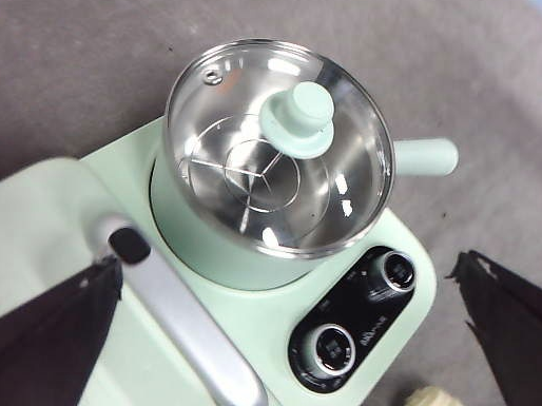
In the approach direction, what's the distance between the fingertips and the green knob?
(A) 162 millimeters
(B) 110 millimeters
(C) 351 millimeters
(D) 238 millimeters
A
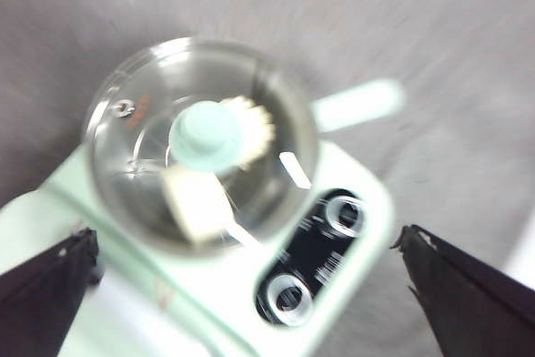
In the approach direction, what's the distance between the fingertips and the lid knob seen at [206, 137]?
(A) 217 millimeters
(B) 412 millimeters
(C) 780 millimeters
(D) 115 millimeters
D
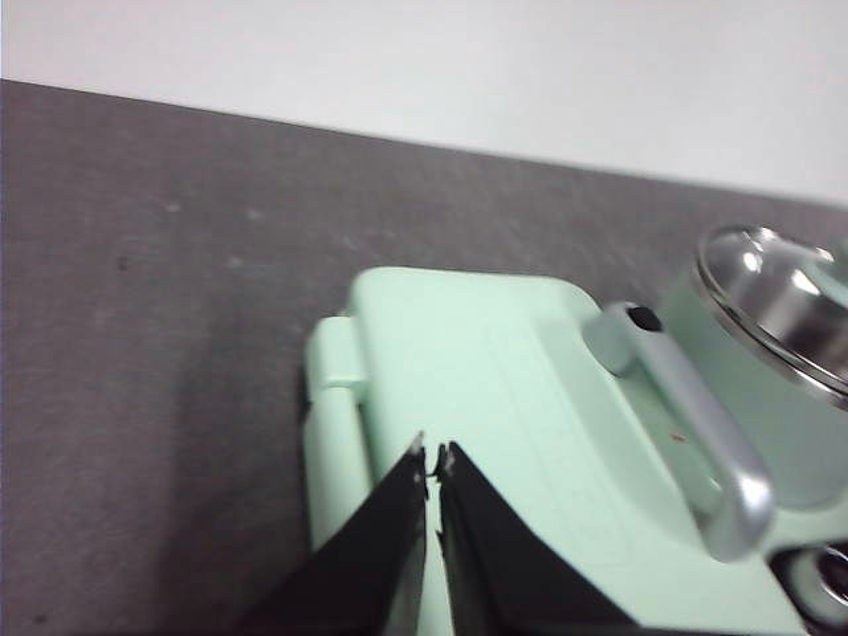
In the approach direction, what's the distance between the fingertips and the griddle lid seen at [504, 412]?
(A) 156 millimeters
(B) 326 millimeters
A
